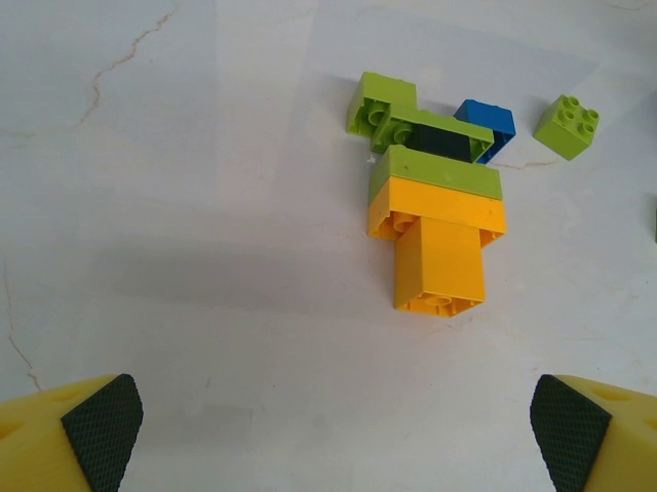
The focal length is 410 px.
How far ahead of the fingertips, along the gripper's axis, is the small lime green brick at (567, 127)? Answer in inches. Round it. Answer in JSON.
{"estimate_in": 8}
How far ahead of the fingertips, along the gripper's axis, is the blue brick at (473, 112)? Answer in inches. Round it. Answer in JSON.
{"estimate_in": 7}
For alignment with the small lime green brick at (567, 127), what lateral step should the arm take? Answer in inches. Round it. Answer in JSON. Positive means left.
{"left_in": -6}
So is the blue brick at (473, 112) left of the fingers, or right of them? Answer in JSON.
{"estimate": "right"}
